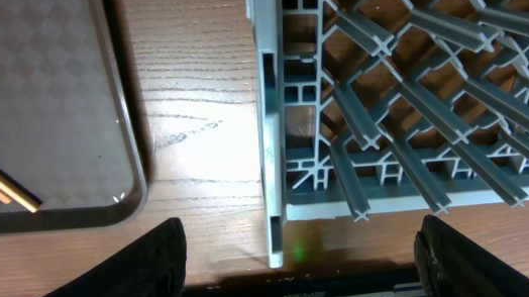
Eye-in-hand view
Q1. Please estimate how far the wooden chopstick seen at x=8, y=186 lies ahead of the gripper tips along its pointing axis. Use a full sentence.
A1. For the fingertips to be even with the wooden chopstick seen at x=8, y=186, the arm must advance 5.9 inches.

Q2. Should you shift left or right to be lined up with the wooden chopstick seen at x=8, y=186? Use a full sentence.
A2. The lateral correction needed for the wooden chopstick seen at x=8, y=186 is to the left.

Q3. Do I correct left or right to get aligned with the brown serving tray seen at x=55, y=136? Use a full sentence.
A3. The brown serving tray lies to the gripper's left.

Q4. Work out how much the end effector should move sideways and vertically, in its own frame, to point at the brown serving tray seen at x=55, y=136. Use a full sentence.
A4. The sideways and vertical offset from the gripper's axis to the brown serving tray seen at x=55, y=136 is 7.5 inches left and 1.7 inches down.

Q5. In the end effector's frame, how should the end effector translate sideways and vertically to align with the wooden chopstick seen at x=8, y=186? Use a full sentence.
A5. The alignment correction needed for the wooden chopstick seen at x=8, y=186 in the gripper frame is 9.4 inches left and 3.4 inches down.

